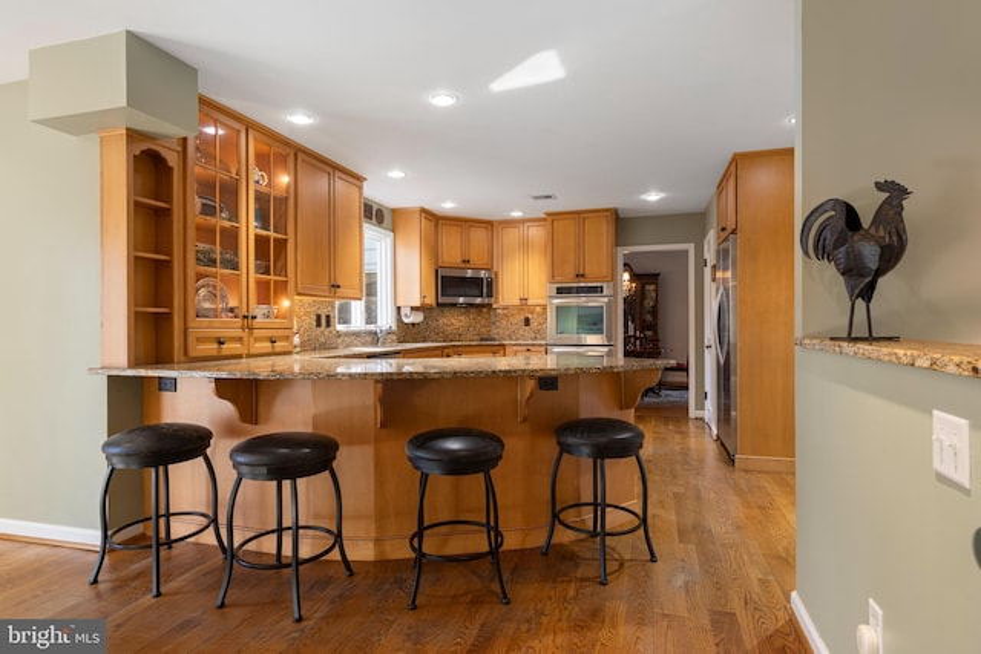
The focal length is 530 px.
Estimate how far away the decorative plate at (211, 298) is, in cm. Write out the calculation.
Endpoints: (211, 277), (211, 318)
Real size ≈ 24.3 cm
Size in the image = 318 - 277 = 41 px
Distance from the camera = focal length · real size / size in the image = 530 · 24.3 / 41 = 314.1 cm
